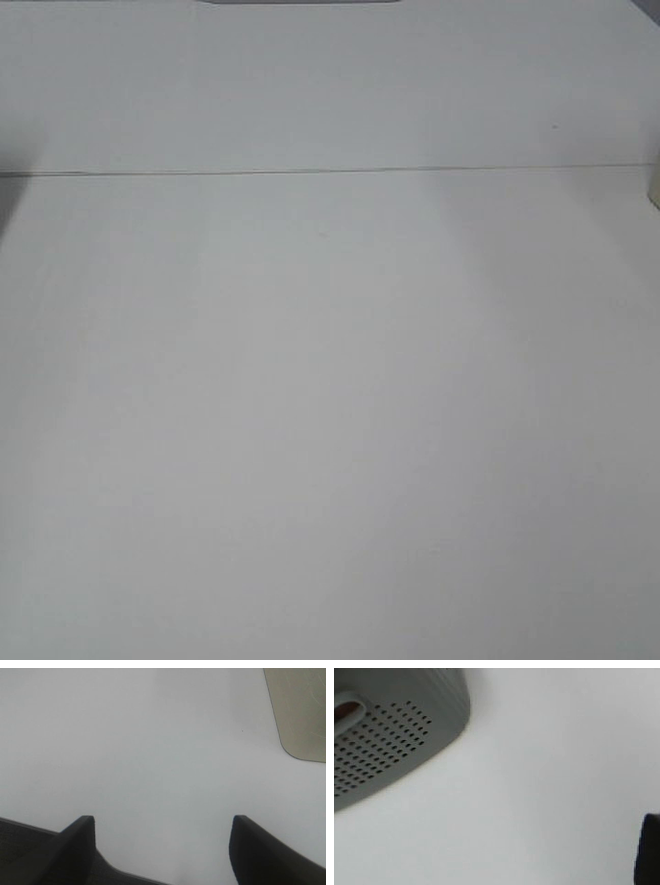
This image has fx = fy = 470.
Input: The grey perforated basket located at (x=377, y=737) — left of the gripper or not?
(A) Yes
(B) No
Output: A
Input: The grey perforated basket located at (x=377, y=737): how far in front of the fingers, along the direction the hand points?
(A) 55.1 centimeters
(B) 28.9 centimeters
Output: B
